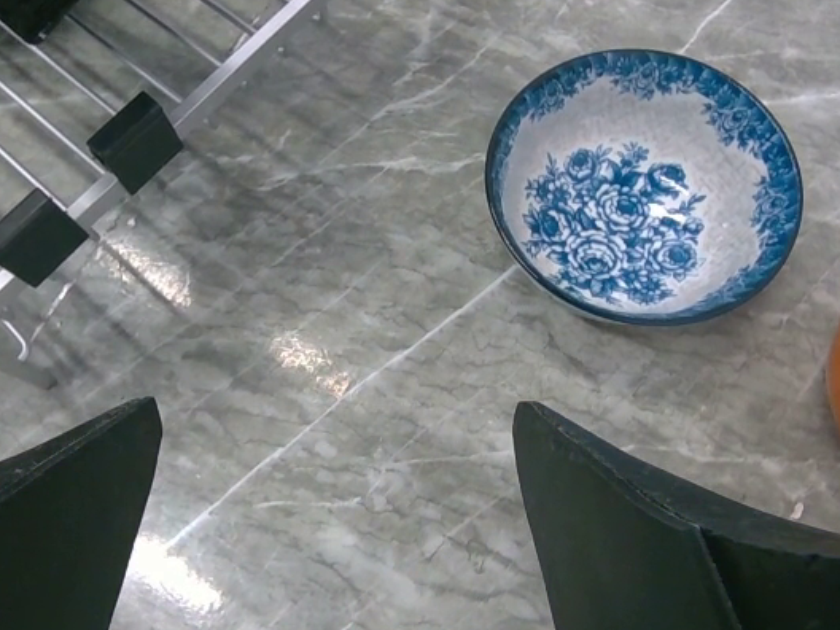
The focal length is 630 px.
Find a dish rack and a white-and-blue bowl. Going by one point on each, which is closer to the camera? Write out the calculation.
Dish rack: at (255, 0), depth ≈ 34.7 cm
White-and-blue bowl: at (645, 178), depth ≈ 28.5 cm
Compare the depths: 28.5 < 34.7
Closer: white-and-blue bowl
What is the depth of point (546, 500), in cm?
12.4
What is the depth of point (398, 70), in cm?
32.8
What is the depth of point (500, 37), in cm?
32.8
